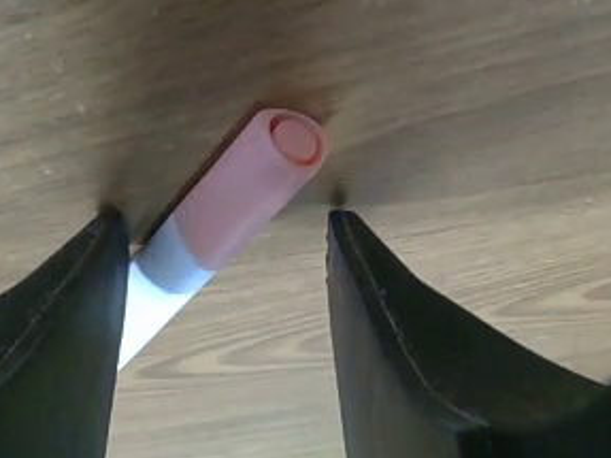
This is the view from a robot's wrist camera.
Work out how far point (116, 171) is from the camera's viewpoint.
0.135 meters

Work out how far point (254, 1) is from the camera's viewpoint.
0.105 meters

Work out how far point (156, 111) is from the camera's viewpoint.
0.123 meters

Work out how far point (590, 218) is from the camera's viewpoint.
0.164 meters

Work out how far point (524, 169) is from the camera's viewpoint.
0.147 meters

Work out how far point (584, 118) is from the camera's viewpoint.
0.135 meters

